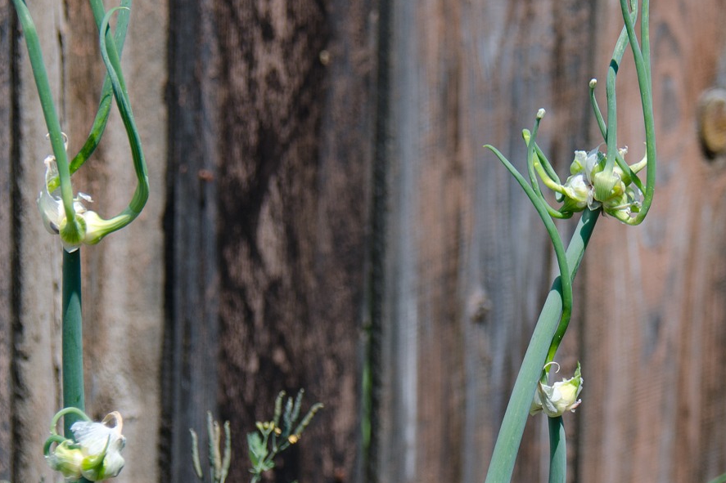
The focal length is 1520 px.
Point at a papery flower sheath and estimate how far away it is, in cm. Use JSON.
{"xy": [60, 220], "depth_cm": 62.4}
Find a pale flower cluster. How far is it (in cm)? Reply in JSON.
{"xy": [597, 186], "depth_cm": 65.7}
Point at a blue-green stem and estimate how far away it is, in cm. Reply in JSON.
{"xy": [640, 52], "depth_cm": 65.9}
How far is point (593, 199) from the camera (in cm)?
66.6
